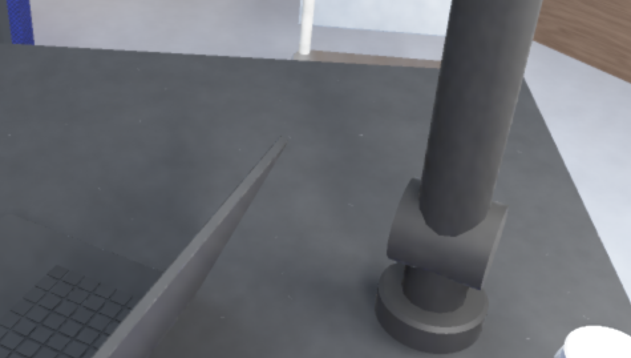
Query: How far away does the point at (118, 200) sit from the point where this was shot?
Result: about 36.6 inches
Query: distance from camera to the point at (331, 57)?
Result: about 80.2 inches
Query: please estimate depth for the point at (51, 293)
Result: about 30.8 inches
